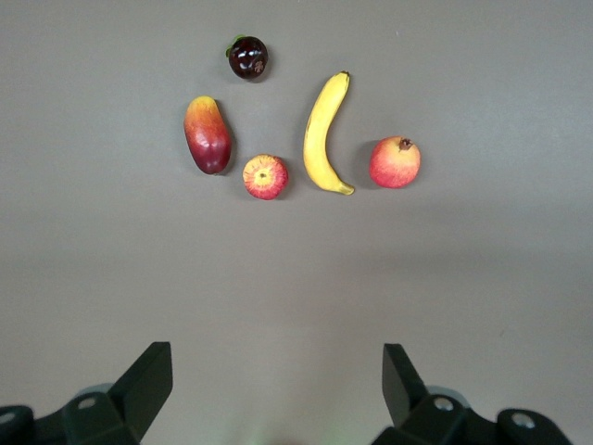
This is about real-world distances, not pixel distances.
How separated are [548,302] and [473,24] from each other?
1.581 ft

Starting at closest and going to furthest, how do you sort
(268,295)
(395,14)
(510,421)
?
(510,421)
(395,14)
(268,295)

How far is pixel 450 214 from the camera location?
0.606 metres

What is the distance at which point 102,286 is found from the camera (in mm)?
666

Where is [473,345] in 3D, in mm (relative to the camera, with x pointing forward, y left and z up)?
(647, -315, -216)

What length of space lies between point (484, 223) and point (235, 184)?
16.85 inches

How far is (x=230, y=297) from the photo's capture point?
2.154ft

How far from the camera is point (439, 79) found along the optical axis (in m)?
0.569

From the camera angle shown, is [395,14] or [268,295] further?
[268,295]

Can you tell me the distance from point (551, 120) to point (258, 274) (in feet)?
1.793

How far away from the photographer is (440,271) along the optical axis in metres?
0.625

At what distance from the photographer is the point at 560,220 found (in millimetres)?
597

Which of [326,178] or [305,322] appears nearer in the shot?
[326,178]

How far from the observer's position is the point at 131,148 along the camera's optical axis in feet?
2.023

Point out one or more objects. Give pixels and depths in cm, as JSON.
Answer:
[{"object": "small red apple", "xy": [265, 176], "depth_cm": 54.8}]

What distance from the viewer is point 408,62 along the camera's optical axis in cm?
56.7

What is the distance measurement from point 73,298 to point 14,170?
254 millimetres

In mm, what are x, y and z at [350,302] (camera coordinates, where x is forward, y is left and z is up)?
(645, -92, -137)
